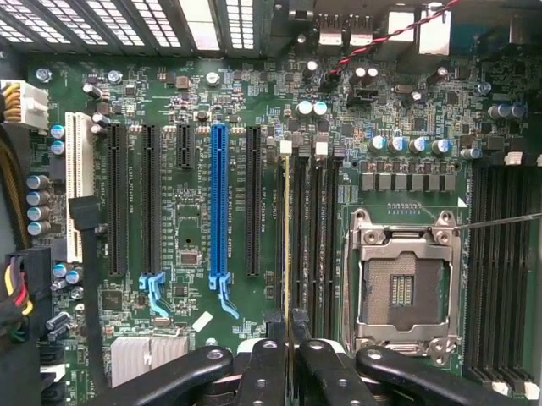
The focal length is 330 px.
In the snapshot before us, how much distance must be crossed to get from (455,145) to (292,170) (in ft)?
0.348

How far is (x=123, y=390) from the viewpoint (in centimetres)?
7.7

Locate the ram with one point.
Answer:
(286, 245)

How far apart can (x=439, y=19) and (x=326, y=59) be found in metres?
0.064

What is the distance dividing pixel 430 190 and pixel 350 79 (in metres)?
0.085

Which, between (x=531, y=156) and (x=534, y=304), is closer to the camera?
(x=531, y=156)

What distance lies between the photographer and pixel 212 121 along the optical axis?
8.05 inches

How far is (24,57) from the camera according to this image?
7.74 inches

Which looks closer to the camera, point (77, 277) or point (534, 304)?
point (77, 277)

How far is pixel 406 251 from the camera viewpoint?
209mm

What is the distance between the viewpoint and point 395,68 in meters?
0.208

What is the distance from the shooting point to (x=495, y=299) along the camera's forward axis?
0.710 ft

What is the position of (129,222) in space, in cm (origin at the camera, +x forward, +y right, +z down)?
(20.5, -8.7, 0.9)

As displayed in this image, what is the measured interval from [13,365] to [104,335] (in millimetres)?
49

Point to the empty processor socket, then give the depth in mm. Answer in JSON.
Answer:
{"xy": [405, 283], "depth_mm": 212}

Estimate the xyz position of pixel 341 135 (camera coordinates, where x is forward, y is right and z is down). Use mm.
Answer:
(208, 45, -45)

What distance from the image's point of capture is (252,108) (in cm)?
20.5

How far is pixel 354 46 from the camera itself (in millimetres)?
191

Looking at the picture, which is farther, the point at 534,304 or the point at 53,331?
the point at 534,304
